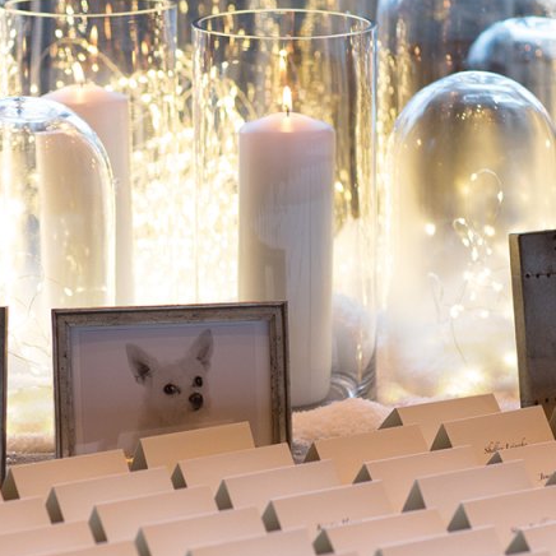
The glass vase with candle near (290,182) lies at roughly 1.89 m from the camera.
The camera is separated from the white pillar candle near (290,236) by 1.90 m.
In this image, the depth of the dog photograph near (167,373) is roughly 1.80 m.
Measured in 3D, the distance from the glass vase with candle near (290,182) to the folded escort card near (60,473) is 0.32 m.
distance from the white pillar candle near (290,236) to the dog photograph near (167,373) is roughly 0.17 m
The folded escort card near (60,473) is at a depth of 1.72 m.
Measured point to point, the surface at (135,318) and the surface at (413,43) are 0.51 m apart.
